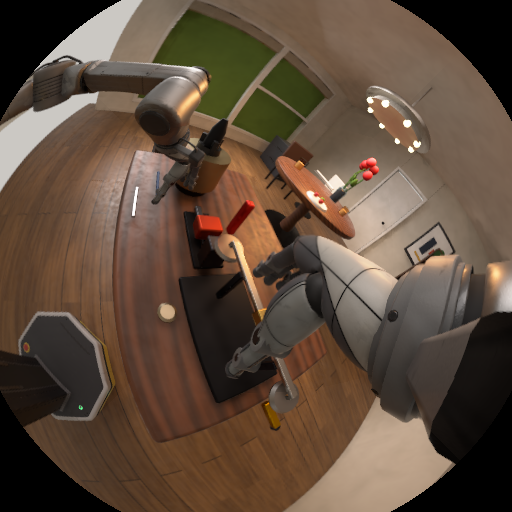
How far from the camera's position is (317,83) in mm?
2540

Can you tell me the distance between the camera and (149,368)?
24.1cm

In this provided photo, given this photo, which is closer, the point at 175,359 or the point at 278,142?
the point at 175,359

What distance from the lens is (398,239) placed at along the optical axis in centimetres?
286.5

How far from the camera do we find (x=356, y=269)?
2.61 inches

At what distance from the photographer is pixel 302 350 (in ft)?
1.552

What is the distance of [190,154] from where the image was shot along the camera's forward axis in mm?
194

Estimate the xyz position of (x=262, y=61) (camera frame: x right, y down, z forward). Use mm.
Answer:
(141, -4212, 2058)

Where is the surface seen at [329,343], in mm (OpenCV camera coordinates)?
(852, 1014, 1722)

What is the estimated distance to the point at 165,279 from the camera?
1.194 feet

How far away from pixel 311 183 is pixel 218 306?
6.296 ft

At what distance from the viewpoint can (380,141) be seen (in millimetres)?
2848

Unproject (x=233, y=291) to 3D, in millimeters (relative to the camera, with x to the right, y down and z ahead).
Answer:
(-58, 92, 441)

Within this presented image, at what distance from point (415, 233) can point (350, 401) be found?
3346 mm

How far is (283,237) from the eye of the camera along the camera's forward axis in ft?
7.297

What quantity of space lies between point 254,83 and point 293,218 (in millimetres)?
3167

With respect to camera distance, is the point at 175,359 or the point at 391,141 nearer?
the point at 175,359

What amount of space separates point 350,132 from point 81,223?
563.5cm

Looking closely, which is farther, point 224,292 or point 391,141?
point 391,141

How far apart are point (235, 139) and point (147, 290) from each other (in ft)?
14.501

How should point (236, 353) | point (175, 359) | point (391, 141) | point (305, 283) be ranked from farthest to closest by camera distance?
point (391, 141)
point (175, 359)
point (236, 353)
point (305, 283)

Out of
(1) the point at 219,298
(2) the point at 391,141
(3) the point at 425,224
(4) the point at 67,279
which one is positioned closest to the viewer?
(1) the point at 219,298

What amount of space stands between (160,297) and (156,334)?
8.3cm
